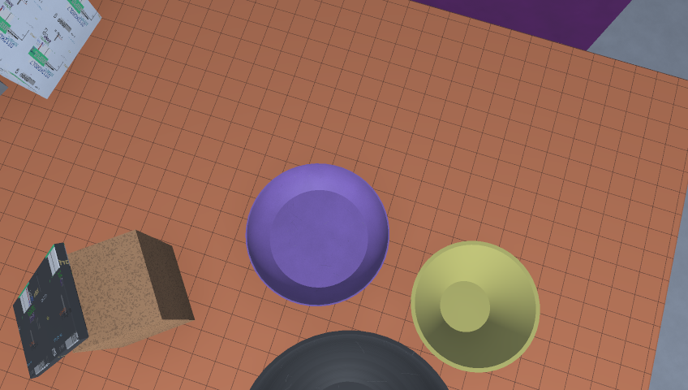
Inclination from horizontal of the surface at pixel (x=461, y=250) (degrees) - 55°
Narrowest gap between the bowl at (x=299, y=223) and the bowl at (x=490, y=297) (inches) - 1.1in
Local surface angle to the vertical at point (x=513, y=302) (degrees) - 35°
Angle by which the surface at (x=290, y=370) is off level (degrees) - 58°
